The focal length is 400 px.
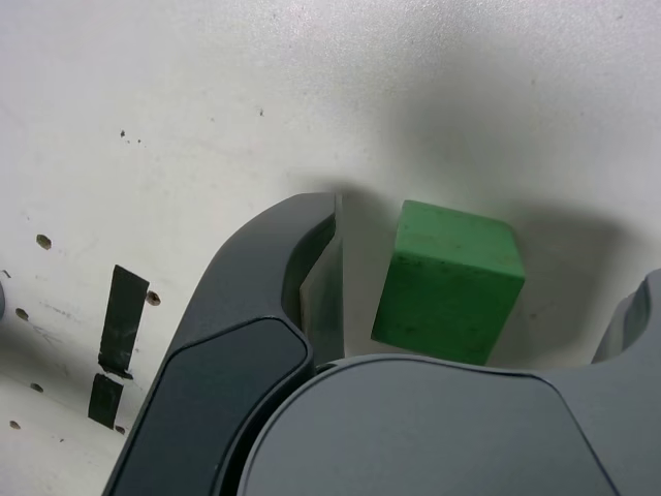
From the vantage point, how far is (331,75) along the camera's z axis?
0.141m

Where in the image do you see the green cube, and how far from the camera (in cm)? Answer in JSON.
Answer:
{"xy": [448, 281], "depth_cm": 11.9}

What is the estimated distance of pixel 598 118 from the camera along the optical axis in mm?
129

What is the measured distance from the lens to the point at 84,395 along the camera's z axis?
0.921 ft

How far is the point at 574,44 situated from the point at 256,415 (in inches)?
5.36

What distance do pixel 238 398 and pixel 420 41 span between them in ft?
0.397

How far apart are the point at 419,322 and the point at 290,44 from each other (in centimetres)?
10.4

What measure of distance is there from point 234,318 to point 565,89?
0.402 feet

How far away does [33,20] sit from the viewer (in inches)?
6.15

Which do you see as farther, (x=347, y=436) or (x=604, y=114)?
(x=604, y=114)

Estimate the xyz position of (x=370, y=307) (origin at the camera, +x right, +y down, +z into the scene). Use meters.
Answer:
(0.019, 0.027, 0.183)

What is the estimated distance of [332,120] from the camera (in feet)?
0.488

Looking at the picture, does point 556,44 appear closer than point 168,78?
Yes

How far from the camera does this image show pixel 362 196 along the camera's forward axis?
0.160 m

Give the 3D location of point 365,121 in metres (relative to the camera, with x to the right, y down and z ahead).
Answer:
(0.014, -0.046, 0.146)

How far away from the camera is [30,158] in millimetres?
190

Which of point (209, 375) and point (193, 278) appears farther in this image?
point (193, 278)

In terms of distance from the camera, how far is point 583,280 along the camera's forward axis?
0.154m
